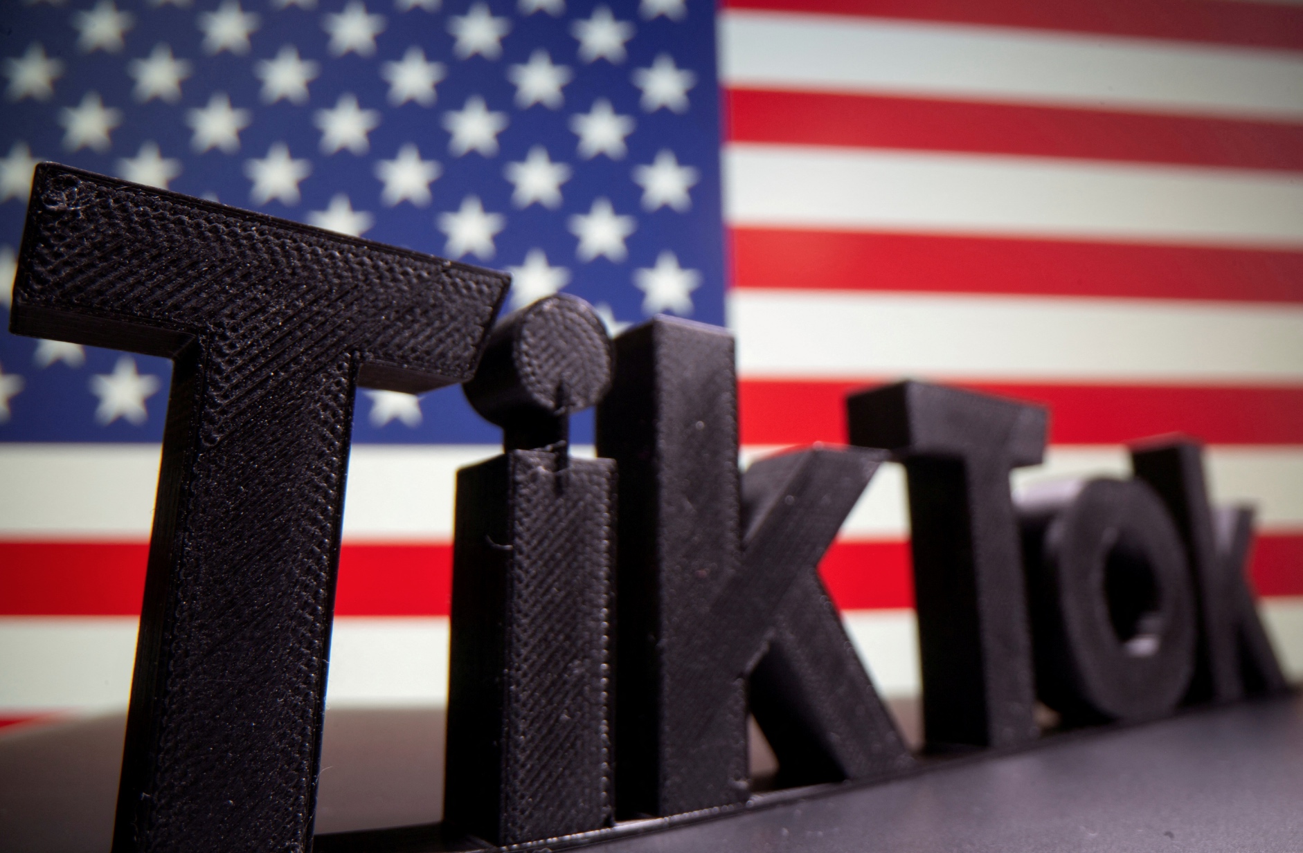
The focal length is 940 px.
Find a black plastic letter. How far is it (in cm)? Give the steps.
Location: (534, 593)
Opposite edges: (518, 842), (546, 299)
Size in pixels = sqrt((546 - 518)^2 + (842 - 299)^2) = 544 px
Actual size: about 3.0 cm
Depth = focal length * actual size / size in pixels = 940 * 3.0 / 544 = 5.2 cm
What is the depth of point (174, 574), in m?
0.04
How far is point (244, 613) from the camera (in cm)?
4.4
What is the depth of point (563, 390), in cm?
5.2
